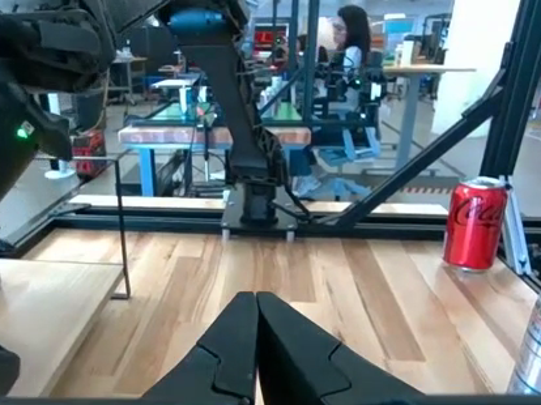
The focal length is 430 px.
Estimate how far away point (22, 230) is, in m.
0.723
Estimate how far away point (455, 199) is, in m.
0.582
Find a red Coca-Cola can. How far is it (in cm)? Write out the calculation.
Location: (481, 196)
Edges: (465, 269), (483, 177)
Size in pixels = √((483 - 465)² + (269 - 177)²) = 94 px
True size ≈ 12.9 cm
Distance = focal length × true size / size in pixels = 430 × 12.9 / 94 = 59.0 cm
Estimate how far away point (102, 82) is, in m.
0.285
